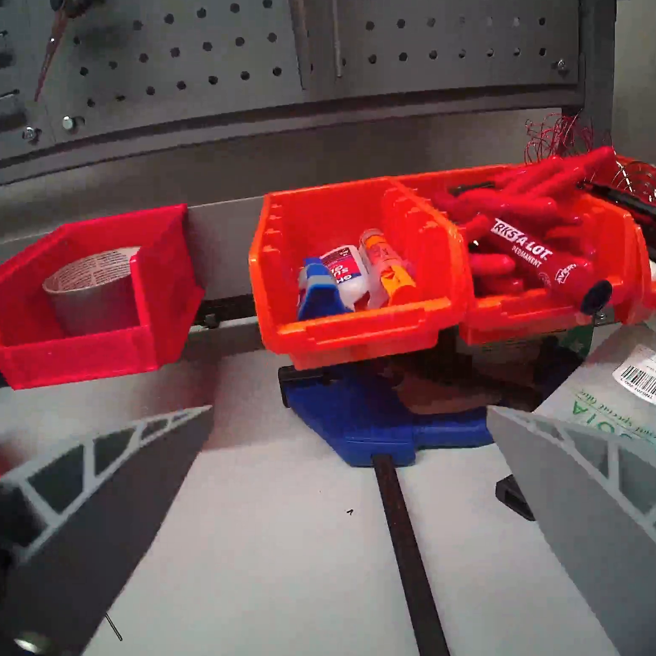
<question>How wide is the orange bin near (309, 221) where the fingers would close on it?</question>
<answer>Around 105 millimeters across.</answer>
